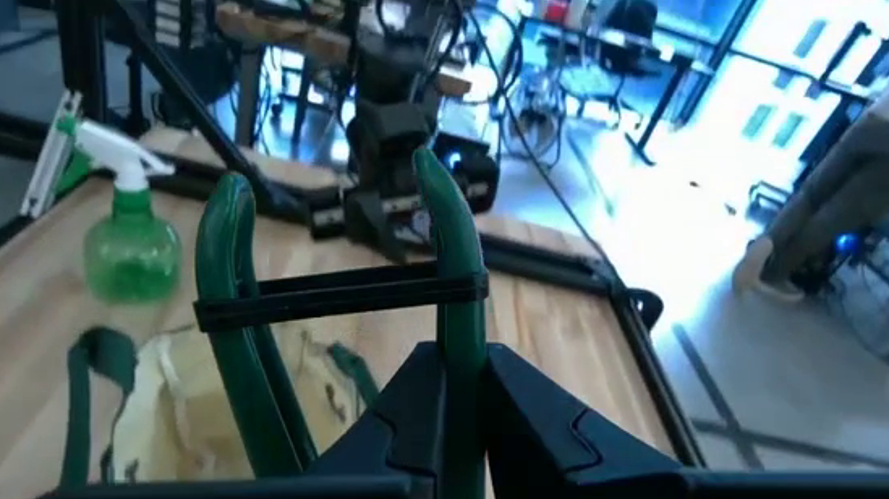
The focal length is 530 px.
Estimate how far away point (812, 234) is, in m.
2.65
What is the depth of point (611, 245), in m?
2.87
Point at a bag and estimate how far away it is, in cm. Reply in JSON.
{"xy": [156, 428], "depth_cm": 29.0}
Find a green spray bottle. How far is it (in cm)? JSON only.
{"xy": [130, 247], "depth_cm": 48.9}
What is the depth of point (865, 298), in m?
2.91
